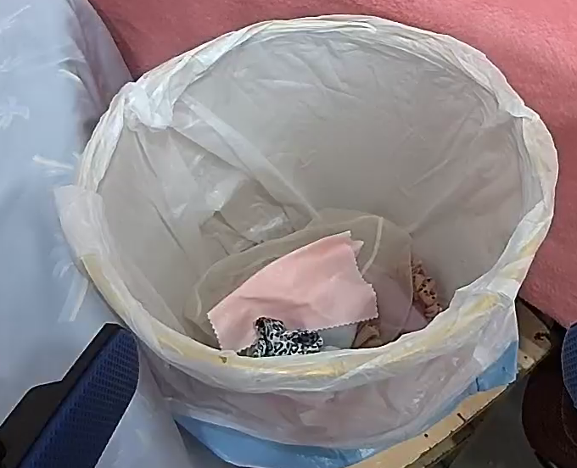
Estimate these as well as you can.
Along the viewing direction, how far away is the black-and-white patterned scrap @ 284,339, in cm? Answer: 35.2 cm
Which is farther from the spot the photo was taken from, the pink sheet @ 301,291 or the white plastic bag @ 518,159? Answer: the pink sheet
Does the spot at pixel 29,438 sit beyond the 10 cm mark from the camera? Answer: no
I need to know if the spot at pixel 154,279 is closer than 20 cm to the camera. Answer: no
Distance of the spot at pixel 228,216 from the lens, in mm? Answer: 403 mm
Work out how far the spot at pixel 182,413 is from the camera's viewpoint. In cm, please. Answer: 24.4 cm
